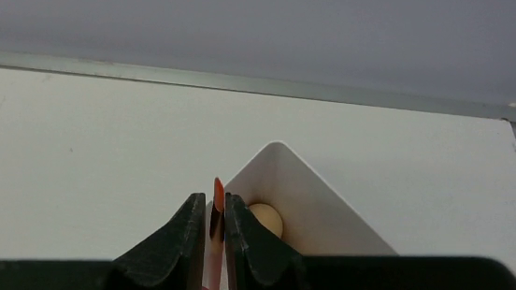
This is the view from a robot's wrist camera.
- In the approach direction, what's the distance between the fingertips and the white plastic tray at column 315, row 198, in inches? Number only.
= 1.3
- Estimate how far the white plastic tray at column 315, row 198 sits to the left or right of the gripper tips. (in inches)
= right by 2.3
